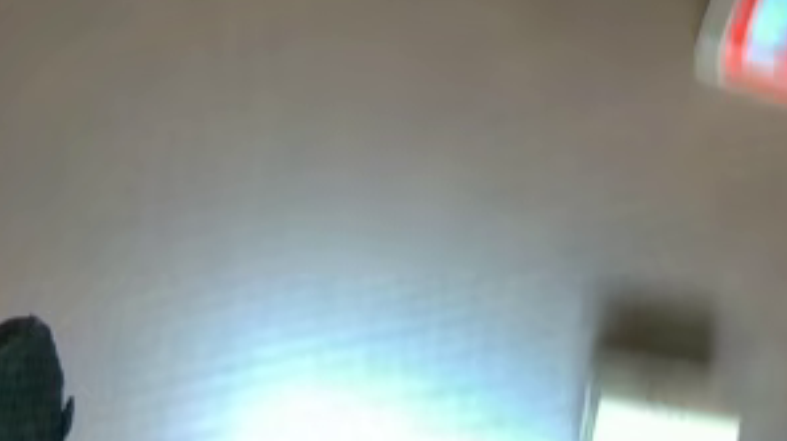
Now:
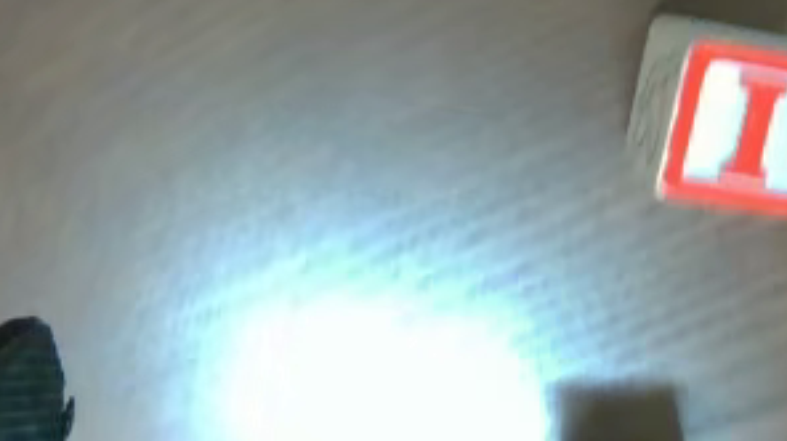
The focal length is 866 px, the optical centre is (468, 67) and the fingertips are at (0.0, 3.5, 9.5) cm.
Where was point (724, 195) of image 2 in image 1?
[779, 90]
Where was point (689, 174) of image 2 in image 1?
[750, 62]
